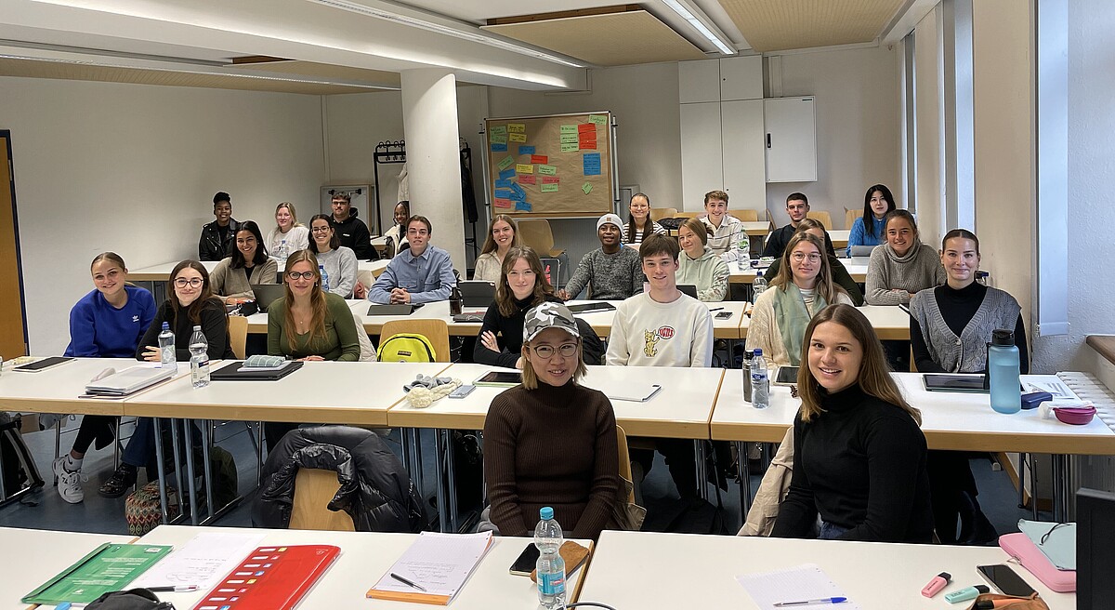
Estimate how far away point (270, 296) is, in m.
6.434
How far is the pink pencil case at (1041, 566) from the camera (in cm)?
218.4
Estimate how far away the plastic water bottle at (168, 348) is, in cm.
475.4
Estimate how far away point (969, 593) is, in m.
2.062
